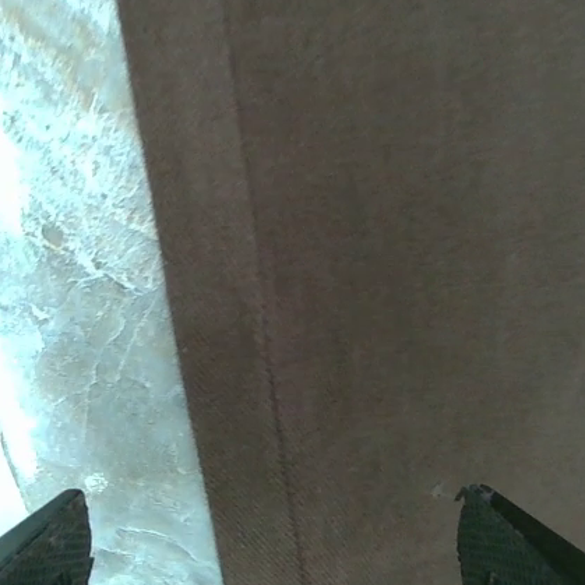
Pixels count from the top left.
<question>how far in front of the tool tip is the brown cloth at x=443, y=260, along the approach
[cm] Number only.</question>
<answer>5.2</answer>
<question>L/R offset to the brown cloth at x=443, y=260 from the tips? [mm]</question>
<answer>40 to the right</answer>
